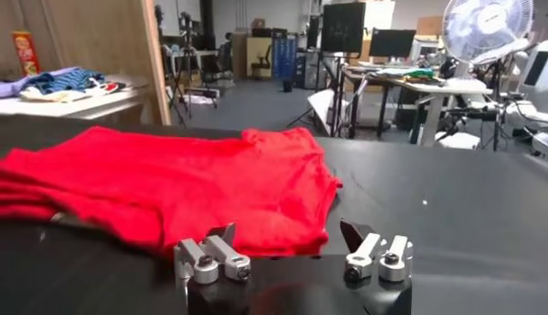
nearer to lens (the spot at pixel column 408, row 121 / the spot at pixel column 240, row 202): the spot at pixel column 240, row 202
pixel of the red T-shirt: column 189, row 183
